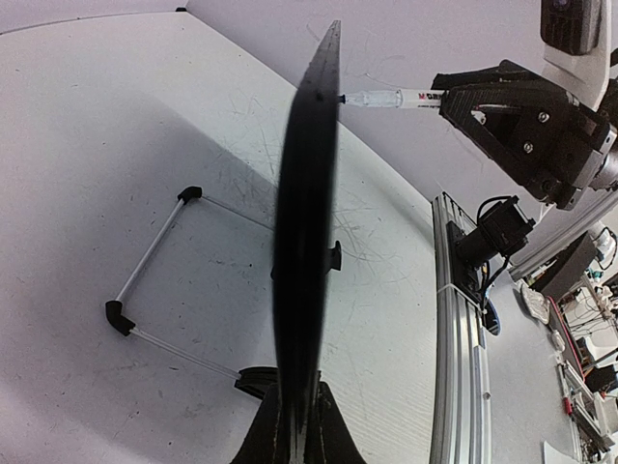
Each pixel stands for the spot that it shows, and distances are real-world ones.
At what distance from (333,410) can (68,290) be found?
0.646 ft

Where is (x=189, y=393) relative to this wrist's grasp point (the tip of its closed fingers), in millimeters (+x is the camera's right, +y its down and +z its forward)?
(-74, 60, 97)

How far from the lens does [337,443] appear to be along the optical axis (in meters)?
0.062

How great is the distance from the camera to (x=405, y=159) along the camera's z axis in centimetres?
69.1

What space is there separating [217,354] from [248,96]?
1.375ft

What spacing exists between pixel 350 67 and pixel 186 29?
0.349 metres

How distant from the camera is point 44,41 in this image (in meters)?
0.301

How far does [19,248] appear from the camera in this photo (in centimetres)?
17.2

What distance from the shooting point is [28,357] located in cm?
13.9

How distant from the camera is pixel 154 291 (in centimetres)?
22.3

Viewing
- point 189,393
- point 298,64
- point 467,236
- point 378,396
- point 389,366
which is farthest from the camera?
point 298,64

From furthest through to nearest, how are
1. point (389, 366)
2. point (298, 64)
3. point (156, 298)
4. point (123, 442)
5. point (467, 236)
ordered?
1. point (298, 64)
2. point (467, 236)
3. point (389, 366)
4. point (156, 298)
5. point (123, 442)

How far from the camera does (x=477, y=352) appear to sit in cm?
40.4

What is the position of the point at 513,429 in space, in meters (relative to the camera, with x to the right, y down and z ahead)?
(0.320, 0.306, 0.357)

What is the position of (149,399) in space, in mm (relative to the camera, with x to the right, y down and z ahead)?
(-96, 109, 173)

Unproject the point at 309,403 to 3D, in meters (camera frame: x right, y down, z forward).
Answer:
(0.002, 0.043, 0.072)

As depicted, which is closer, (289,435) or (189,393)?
(289,435)

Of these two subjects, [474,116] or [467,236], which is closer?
[474,116]

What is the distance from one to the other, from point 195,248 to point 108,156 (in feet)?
0.410

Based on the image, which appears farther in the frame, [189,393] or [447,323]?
[447,323]

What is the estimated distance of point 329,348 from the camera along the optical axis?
0.288m

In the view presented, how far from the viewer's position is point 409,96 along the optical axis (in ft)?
0.515

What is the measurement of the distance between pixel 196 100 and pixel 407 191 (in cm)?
44.1

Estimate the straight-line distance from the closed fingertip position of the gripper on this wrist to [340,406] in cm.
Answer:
19.3

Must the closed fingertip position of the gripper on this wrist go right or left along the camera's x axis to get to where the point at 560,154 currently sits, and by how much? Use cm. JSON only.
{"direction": "right", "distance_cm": 16.1}

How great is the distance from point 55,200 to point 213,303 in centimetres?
15.4

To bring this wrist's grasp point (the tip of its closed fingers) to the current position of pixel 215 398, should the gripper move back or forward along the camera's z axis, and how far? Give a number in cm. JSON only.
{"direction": "forward", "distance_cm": 10.5}
